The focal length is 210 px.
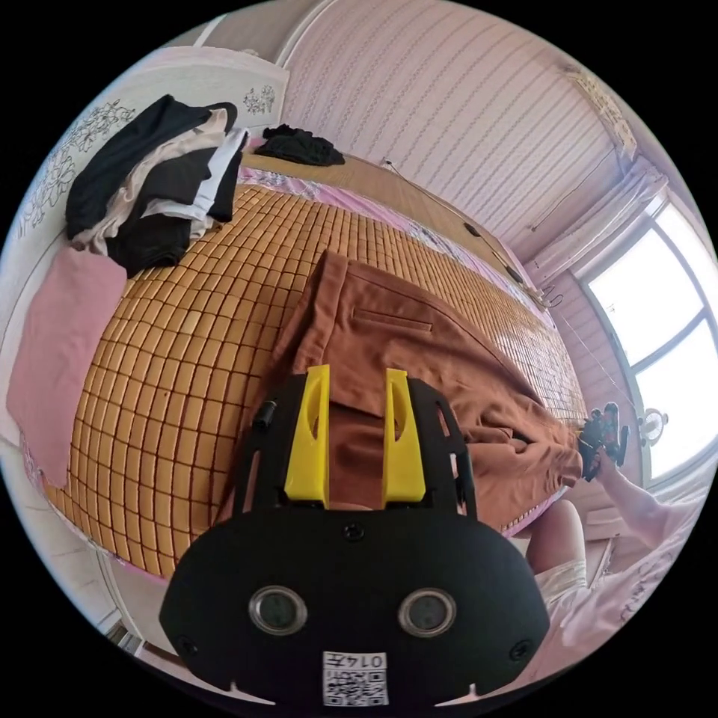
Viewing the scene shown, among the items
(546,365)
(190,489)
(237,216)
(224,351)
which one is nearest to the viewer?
(190,489)

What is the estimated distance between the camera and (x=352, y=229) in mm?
558

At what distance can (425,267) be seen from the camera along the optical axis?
0.63 metres

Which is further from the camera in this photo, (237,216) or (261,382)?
(237,216)

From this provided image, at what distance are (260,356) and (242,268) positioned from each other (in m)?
0.20

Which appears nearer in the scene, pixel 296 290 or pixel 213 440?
pixel 213 440

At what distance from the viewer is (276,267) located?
0.38 metres

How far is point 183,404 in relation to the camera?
21.9 cm

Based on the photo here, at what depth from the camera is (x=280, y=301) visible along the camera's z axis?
34.9cm

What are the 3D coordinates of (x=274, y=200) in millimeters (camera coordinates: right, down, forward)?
(-263, -504, 487)

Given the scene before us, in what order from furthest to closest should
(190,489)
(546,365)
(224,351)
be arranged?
(546,365)
(224,351)
(190,489)

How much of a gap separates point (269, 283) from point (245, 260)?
0.277 ft

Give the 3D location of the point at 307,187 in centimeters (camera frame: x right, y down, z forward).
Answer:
(-20.7, -67.9, 61.1)

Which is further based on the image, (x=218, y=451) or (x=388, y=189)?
(x=388, y=189)

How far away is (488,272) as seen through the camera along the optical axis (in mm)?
948

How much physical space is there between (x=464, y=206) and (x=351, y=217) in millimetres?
1788

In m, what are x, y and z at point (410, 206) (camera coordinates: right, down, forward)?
(0.269, -0.871, 0.937)

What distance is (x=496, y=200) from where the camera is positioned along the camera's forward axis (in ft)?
4.71

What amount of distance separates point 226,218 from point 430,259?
64.8 centimetres

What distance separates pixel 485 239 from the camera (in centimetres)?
137.1

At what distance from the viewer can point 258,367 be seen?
28.6cm

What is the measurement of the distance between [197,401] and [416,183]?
85.27 inches

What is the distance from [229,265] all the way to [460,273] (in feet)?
2.60
